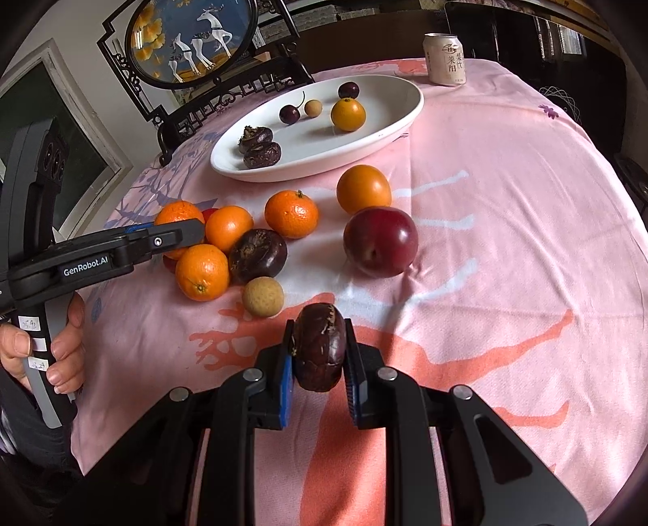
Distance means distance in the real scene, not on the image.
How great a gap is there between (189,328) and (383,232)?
0.497ft

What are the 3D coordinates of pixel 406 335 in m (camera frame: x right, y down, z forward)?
(0.042, 0.035, 0.115)

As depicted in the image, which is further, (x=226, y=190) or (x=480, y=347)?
(x=226, y=190)

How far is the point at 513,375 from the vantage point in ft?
0.276

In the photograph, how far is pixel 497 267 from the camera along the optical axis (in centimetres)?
11.7

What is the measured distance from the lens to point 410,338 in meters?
0.114

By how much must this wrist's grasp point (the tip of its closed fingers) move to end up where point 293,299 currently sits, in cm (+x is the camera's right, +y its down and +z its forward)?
(-1.8, -1.5, 2.4)

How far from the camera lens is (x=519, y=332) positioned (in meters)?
0.094

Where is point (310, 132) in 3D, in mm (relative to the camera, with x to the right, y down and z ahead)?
(-13, -158, 269)

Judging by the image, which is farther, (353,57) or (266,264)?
(353,57)

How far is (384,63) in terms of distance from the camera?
0.429m

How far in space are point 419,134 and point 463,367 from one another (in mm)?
213

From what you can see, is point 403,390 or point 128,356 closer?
point 403,390

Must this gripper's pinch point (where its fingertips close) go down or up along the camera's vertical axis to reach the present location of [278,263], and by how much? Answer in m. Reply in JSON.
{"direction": "up", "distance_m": 0.037}

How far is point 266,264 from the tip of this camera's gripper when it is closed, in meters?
0.056

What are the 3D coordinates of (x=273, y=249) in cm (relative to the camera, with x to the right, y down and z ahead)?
(-3.0, -1.0, 15.7)

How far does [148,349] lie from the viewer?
16.5cm

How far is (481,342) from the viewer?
0.329 ft

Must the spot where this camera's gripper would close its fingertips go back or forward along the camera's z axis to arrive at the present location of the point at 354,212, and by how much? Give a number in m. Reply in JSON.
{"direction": "forward", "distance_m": 0.032}

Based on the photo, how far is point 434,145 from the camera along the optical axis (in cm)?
19.4

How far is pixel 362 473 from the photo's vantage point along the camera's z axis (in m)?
0.083

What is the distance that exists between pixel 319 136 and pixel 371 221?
0.183 meters

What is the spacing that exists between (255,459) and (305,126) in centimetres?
33.7

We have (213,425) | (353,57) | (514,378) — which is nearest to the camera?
(213,425)

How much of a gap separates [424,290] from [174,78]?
0.621 metres

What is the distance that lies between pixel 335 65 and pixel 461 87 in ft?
2.867

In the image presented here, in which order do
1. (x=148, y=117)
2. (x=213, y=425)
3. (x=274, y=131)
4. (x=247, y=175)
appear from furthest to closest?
(x=148, y=117) > (x=274, y=131) > (x=247, y=175) > (x=213, y=425)
